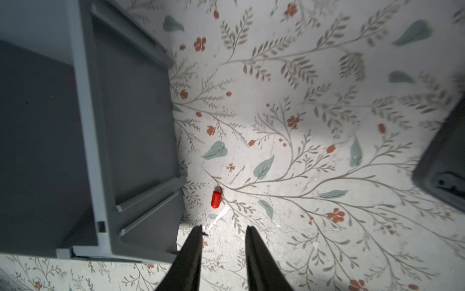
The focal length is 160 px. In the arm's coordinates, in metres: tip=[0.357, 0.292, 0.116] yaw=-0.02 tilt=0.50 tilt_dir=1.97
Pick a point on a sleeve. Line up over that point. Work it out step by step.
Sleeve: at (216, 199)
Where the gripper would land: (245, 187)
Offset right in the picture ≈ -0.035 m
Offset up in the picture ≈ -0.014 m
Picture right, in the arm's axes = (cos(yaw), sin(yaw)) = (cos(-0.02), sin(-0.02)) = (1.000, -0.020)
Picture up, in the arm's axes = (-sin(yaw), cos(yaw)) = (0.020, 1.000)
Move = offset right × picture right + offset up × picture up = -0.035 × (1.000, -0.020) + (-0.014) × (0.020, 1.000) = (-0.035, -0.013) m
New position = tip + move = (0.357, 0.292) + (-0.035, -0.013) = (0.322, 0.279) m
Length of the move = √((-0.035)² + (-0.013)²) = 0.037 m
Lined up already (within 0.02 m)? 0.037 ≥ 0.02, so no
